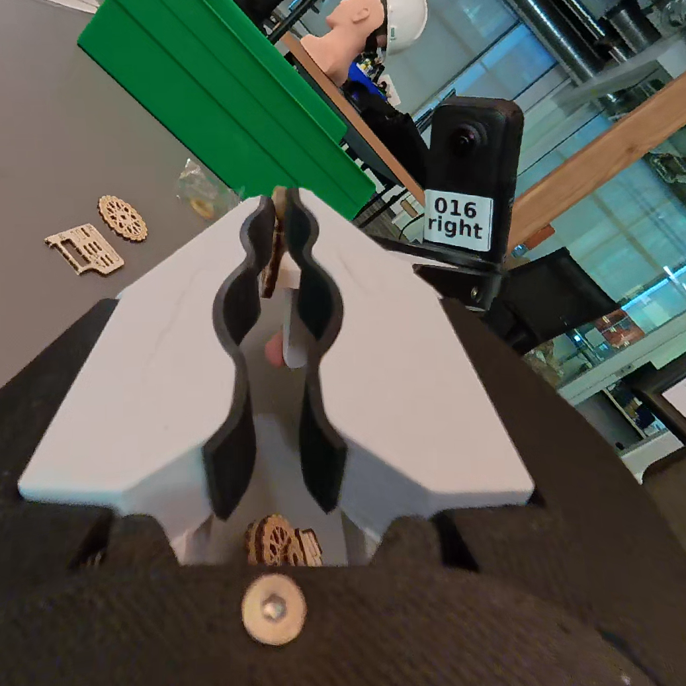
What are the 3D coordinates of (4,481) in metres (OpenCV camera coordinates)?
(-0.042, 0.017, 0.065)

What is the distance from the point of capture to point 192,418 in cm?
7.4

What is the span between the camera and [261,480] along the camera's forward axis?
26.5cm

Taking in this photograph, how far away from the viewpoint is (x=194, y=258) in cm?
10.1

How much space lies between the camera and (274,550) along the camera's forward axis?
0.216 meters

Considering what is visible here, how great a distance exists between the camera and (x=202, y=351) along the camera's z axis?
0.273 feet

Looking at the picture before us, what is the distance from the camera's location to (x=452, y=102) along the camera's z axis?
26.7cm

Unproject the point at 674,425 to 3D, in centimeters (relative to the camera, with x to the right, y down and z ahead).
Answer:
(40.7, 9.0, 75.5)

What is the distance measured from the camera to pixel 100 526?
63 mm

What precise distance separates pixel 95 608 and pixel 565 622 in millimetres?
44

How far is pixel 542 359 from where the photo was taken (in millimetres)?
4565

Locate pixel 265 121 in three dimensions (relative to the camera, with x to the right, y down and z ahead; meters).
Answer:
(-0.069, -0.194, 0.431)

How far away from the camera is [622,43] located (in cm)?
482.7
